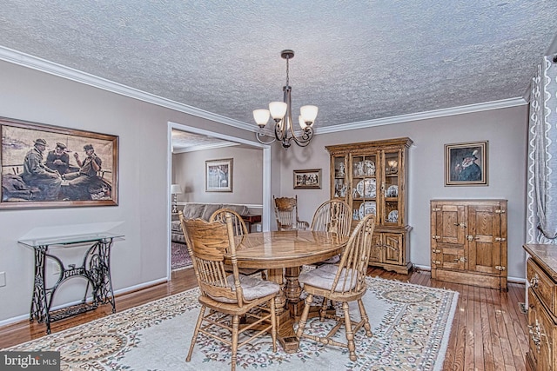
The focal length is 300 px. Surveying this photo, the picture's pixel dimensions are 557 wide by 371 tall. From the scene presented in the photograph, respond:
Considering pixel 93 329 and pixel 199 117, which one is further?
pixel 199 117

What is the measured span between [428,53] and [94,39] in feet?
8.97

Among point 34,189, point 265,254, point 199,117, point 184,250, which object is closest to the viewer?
point 265,254

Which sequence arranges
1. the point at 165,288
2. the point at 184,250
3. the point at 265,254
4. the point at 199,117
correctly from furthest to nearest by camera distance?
the point at 184,250, the point at 199,117, the point at 165,288, the point at 265,254

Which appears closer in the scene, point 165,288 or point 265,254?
point 265,254

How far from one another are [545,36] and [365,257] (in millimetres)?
2133

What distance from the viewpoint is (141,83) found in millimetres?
3352

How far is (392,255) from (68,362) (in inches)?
152

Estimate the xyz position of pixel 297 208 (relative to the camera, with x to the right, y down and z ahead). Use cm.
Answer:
(36, 45, 582)

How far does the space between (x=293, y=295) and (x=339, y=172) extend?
273 cm

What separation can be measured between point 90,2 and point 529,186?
4.03m

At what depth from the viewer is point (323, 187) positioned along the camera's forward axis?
555 centimetres

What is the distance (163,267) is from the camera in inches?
155

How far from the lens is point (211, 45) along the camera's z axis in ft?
8.09

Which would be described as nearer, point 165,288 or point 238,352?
point 238,352

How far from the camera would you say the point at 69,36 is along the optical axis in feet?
7.66

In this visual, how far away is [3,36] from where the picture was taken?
2.37 metres

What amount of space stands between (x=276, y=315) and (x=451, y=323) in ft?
5.23

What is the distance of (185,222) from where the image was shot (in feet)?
6.66

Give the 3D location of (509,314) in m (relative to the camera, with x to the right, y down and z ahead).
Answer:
(2.24, 1.25, 2.95)

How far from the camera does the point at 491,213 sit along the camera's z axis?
378 centimetres

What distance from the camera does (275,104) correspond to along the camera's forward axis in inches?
97.3

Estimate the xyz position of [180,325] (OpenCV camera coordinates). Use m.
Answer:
(-0.85, 1.22, 2.65)
